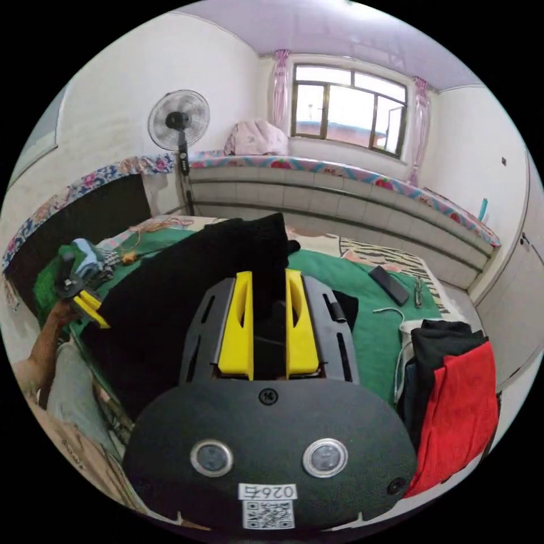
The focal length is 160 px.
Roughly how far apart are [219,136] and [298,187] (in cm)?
166.3

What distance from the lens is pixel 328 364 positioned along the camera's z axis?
0.196ft

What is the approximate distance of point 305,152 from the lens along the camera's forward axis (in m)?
2.527

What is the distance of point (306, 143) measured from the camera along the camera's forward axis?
2429mm

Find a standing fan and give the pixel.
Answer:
(178, 118)

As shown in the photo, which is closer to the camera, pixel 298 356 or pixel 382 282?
pixel 298 356

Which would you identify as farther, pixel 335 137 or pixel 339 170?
pixel 335 137

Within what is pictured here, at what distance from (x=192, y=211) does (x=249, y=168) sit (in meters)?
0.694

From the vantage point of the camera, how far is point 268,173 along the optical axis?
1.220 meters

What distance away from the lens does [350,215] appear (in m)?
1.254

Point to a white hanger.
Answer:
[389, 309]

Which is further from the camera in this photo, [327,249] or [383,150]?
[383,150]

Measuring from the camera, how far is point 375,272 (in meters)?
0.605

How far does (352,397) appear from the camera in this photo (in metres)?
0.042

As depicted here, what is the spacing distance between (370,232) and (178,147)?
183.6cm

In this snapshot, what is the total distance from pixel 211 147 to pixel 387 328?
260.8 cm

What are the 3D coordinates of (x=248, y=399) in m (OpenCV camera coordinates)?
(-0.009, 0.041, 0.043)

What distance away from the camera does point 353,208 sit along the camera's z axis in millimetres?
1208

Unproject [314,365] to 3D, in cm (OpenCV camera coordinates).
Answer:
(1.7, 3.8, 6.0)
